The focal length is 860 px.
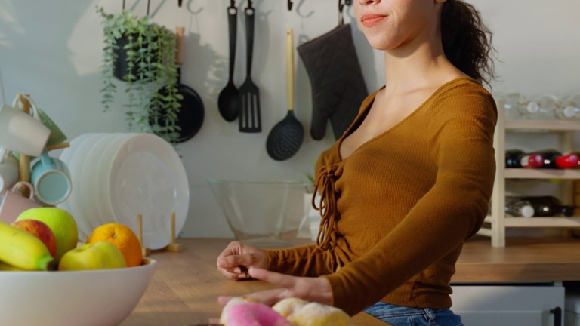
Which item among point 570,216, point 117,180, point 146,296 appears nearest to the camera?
point 146,296

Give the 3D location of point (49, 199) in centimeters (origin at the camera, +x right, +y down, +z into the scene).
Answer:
(-43, 7, 154)

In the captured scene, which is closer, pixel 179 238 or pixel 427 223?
pixel 427 223

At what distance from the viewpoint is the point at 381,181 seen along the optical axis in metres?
1.26

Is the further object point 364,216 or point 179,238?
point 179,238

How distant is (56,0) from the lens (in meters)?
2.25

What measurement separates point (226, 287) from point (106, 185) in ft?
2.09

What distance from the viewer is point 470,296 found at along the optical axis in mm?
1875

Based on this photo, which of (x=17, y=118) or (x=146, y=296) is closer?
(x=146, y=296)

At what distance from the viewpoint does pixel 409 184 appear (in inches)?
48.7

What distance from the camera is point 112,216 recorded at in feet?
6.19

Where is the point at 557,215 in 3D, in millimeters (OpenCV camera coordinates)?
(707, 138, 2277)

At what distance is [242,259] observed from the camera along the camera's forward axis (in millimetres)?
1263

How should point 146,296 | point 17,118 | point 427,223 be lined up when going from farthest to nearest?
point 17,118 → point 146,296 → point 427,223

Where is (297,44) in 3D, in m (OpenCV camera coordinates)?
(0.02, -0.33, 2.40)

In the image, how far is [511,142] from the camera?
251 cm

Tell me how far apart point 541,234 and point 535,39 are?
0.57 metres

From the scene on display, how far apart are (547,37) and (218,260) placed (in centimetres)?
162

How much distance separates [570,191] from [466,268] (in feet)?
2.60

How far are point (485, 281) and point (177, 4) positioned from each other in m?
1.10

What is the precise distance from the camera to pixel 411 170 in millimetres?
1245

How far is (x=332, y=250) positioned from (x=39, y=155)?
573 mm

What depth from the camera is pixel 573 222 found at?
2209 millimetres
